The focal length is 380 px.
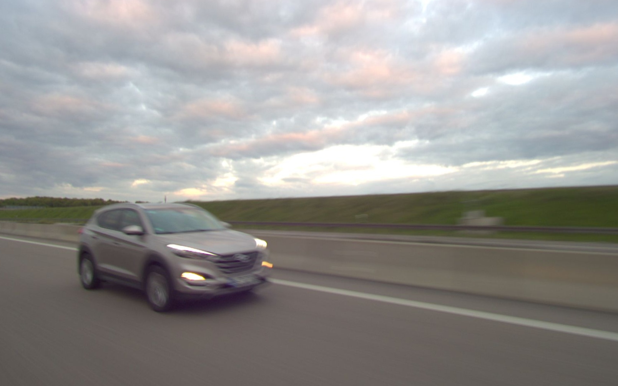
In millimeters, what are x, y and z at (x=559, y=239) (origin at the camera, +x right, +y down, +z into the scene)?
(13651, 2496, 21350)

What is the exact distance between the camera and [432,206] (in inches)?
1252

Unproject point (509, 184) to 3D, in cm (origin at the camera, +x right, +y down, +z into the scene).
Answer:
(1502, -61, 2941)

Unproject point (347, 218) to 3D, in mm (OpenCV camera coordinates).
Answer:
(3533, 2302, 35500)

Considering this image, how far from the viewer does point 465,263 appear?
6.75m

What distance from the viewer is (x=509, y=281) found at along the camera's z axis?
248 inches

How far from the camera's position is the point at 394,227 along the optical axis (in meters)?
27.3

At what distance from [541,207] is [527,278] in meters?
24.0

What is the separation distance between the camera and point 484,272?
259 inches

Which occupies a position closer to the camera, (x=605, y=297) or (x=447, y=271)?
(x=605, y=297)

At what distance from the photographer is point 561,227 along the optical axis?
827 inches

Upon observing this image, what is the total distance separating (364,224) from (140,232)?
21676mm

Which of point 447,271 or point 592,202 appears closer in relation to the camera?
point 447,271

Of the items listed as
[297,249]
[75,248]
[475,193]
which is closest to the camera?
[75,248]

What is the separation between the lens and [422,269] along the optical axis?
23.7ft

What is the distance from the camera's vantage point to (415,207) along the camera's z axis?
108 ft

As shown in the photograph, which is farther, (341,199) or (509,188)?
(341,199)

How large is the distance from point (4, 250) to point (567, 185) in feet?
110

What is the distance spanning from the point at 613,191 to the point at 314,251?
25.4 metres

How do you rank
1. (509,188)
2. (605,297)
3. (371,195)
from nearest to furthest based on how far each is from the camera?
(605,297) → (509,188) → (371,195)

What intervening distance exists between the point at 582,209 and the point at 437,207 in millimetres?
9456

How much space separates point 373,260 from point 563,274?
10.6 ft

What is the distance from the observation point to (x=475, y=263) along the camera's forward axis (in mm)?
6697
